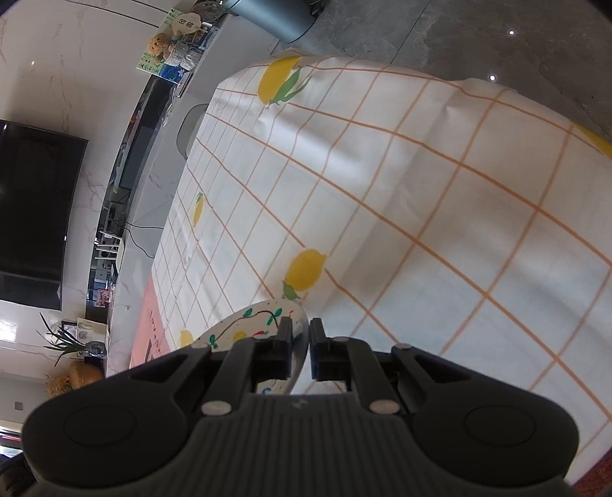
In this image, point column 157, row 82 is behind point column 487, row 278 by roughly 108.2 centimeters.
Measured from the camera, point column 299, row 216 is 21.6 centimeters away.
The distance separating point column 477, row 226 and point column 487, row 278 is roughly 2.6 centimeters.
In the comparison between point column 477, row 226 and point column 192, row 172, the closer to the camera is point column 477, row 226.
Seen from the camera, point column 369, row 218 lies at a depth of 16.9 centimeters.
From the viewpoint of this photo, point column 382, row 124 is 16.9 centimeters away.
